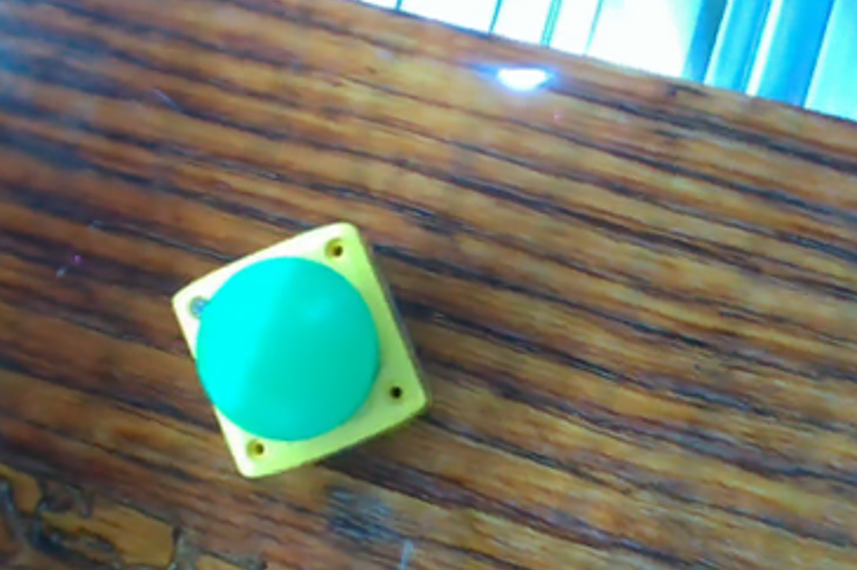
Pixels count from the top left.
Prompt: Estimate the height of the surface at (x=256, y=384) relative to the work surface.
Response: ~94 mm

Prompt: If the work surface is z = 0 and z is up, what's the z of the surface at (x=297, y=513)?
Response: ~0 mm

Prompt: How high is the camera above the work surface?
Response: ~429 mm

